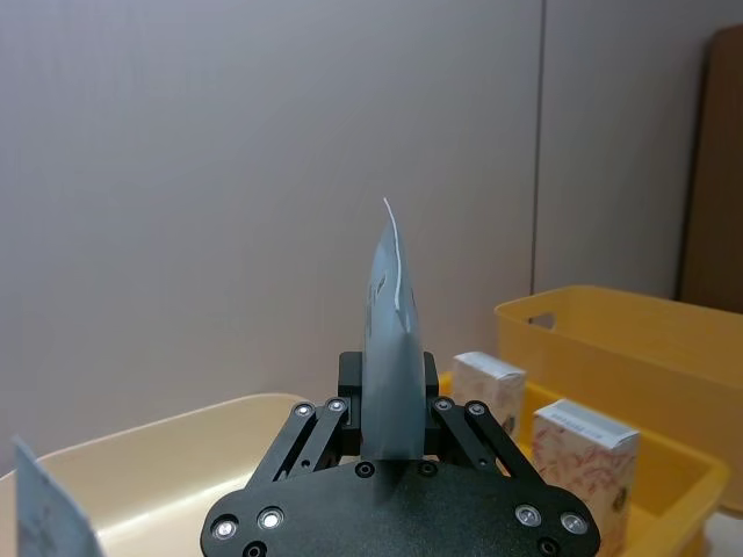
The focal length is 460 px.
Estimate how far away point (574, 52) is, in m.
0.610
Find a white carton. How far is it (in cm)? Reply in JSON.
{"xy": [483, 377], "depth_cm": 41.7}
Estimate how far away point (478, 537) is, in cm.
11.3
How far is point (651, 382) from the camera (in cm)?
39.8
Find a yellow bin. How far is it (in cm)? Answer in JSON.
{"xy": [656, 368], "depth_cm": 39.2}
